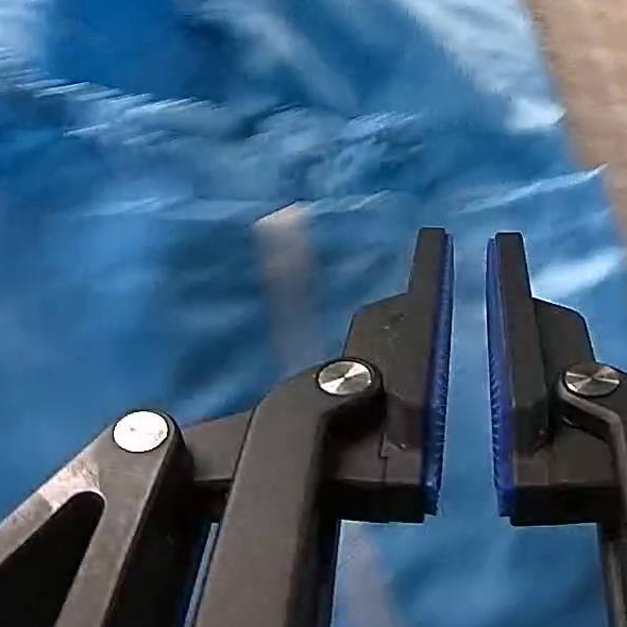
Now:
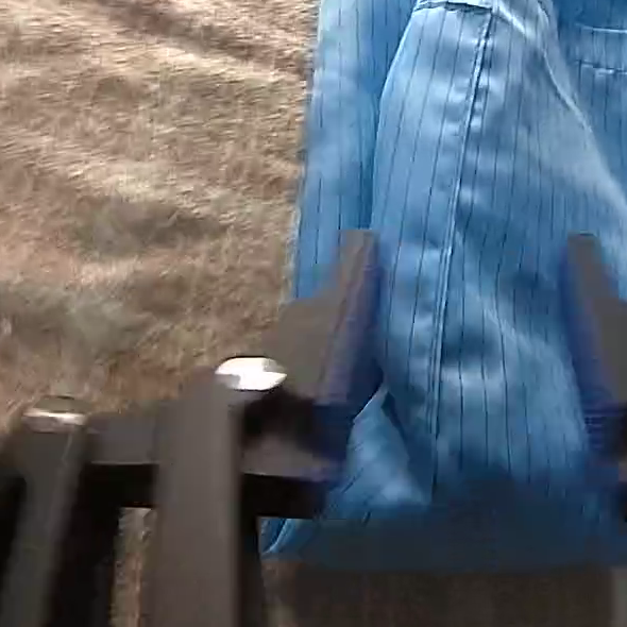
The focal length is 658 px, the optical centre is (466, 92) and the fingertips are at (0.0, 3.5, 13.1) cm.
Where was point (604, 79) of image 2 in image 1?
[67, 290]
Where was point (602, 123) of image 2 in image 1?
[66, 359]
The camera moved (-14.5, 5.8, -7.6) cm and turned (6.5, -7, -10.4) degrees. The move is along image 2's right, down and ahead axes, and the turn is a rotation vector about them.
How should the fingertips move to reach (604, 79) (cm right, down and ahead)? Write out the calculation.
Same point in image 1: (67, 290)
Lens distortion: too large to triangulate
Depth ≈ 22.3 cm
Right of the camera = (x - centre x) × depth / focal length = (604 - 466) × 22.3 / 658 = 4.7 cm
Down from the camera = (y - centre y) × depth / focal length = (79 - 92) × 22.3 / 658 = -0.4 cm
From the fingertips = (right, down, depth) - fingertips = (4.7, -0.4, 22.3) - (0.0, 3.5, 13.1) = (4.7, -3.9, 9.2) cm
Between the fingers? no
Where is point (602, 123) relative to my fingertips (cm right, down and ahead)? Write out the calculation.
Same point in image 1: (66, 359)
Lens distortion: too large to triangulate
Depth ≈ 21.1 cm
Right of the camera = (x - centre x) × depth / focal length = (602 - 466) × 21.1 / 658 = 4.4 cm
Down from the camera = (y - centre y) × depth / focal length = (123 - 92) × 21.1 / 658 = 1.0 cm
From the fingertips = (right, down, depth) - fingertips = (4.4, 1.0, 21.1) - (0.0, 3.5, 13.1) = (4.4, -2.5, 8.0) cm
Between the fingers? no
